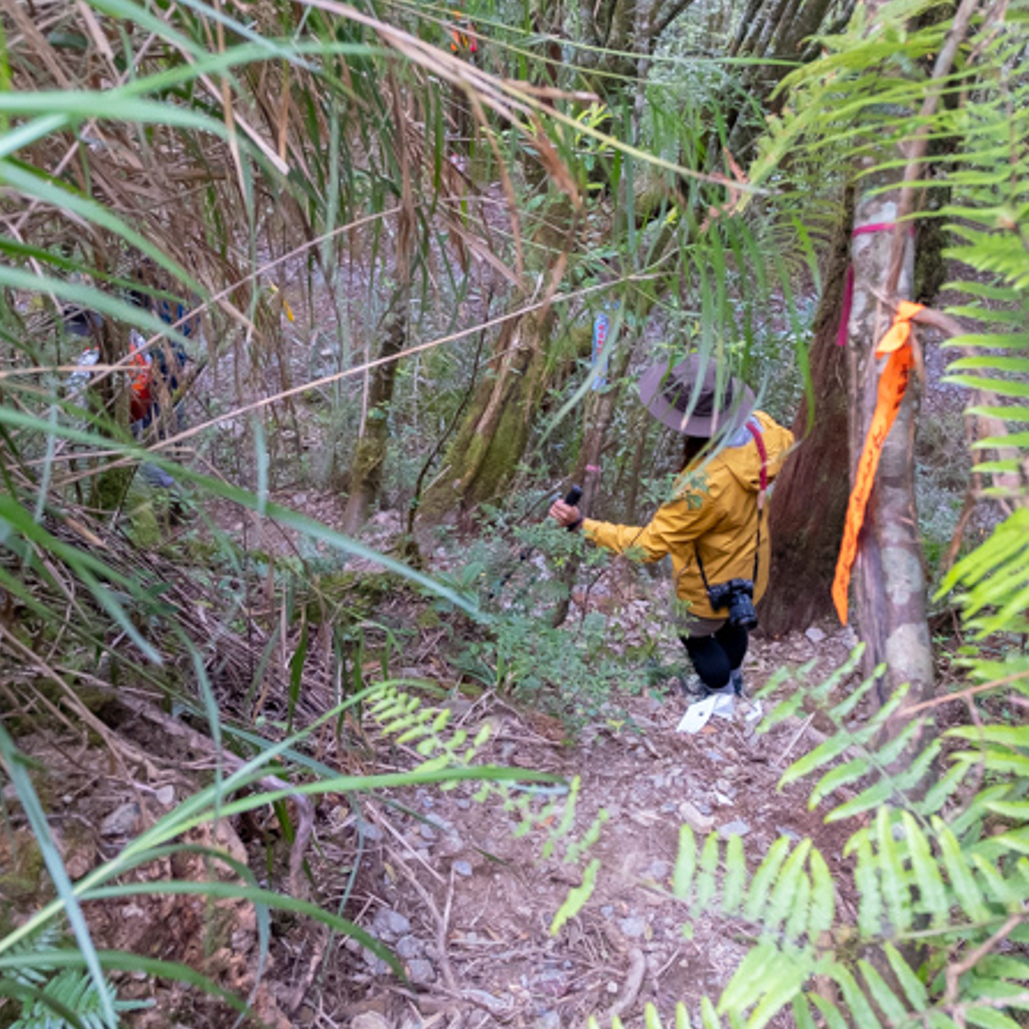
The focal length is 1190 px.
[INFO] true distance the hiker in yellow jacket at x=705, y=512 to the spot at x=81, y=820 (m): 2.53
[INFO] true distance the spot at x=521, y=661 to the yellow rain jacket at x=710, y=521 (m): 0.88
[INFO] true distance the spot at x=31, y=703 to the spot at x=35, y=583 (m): 0.21
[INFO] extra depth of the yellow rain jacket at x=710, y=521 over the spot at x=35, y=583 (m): 1.93
